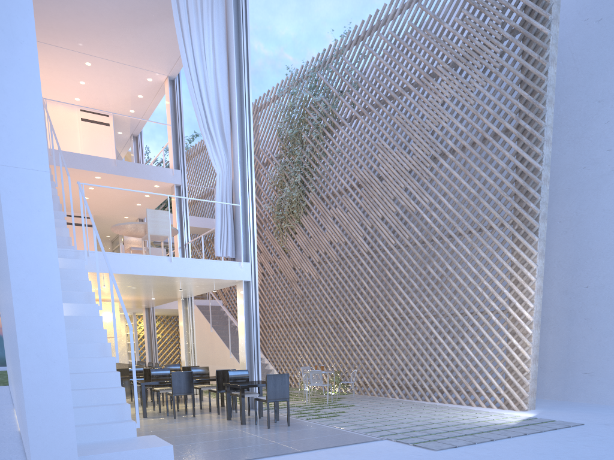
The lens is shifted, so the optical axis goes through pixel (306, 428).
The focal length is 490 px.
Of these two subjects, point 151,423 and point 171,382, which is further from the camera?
point 171,382

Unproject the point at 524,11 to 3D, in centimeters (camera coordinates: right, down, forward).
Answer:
(183, -350, 414)

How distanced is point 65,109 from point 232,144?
3.47m

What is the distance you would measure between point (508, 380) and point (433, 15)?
3.56 metres

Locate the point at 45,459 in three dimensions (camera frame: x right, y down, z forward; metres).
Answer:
(-1.19, 0.14, 2.24)

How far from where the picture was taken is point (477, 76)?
4.44 meters

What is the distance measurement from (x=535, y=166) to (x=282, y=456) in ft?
11.0

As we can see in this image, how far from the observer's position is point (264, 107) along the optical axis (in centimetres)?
709

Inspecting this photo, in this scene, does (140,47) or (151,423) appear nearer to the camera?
(151,423)

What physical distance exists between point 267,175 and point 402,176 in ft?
8.88

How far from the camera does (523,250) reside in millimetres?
4389

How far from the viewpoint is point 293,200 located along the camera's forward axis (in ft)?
21.6

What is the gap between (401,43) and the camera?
5.03 metres

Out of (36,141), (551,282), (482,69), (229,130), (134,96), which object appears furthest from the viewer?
(134,96)

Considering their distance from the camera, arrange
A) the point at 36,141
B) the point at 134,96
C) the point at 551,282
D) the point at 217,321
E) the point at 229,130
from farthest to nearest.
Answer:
the point at 217,321 > the point at 134,96 > the point at 551,282 > the point at 229,130 > the point at 36,141

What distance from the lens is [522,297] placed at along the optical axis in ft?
14.3

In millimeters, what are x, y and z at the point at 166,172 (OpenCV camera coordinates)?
(-1673, -3042, 5870)

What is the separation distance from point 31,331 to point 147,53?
15.7 feet

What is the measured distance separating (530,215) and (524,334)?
1023mm

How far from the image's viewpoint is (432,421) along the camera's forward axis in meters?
3.94

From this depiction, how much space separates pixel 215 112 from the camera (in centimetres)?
442

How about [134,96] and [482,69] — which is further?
[134,96]

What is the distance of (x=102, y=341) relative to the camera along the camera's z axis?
3321mm
